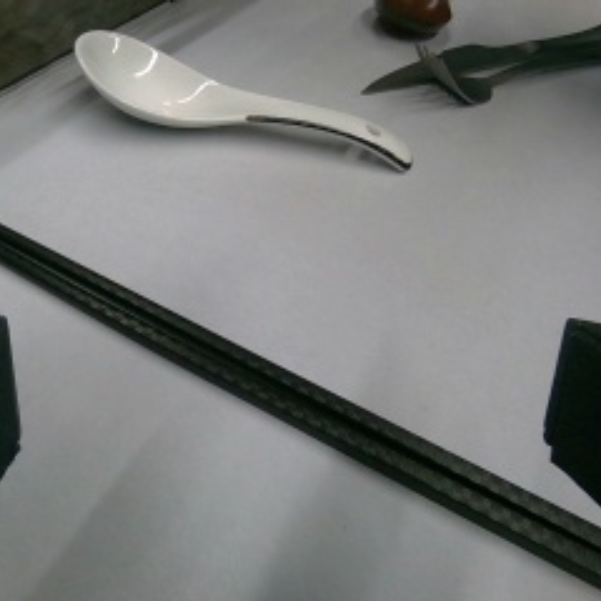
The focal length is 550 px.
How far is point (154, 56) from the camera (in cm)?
21.4
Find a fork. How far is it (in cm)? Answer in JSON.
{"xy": [469, 88], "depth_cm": 26.4}
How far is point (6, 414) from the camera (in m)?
0.082
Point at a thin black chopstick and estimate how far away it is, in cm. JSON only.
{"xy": [592, 554], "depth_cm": 12.9}
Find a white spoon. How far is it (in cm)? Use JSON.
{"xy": [169, 93], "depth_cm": 20.8}
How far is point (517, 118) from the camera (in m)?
0.260
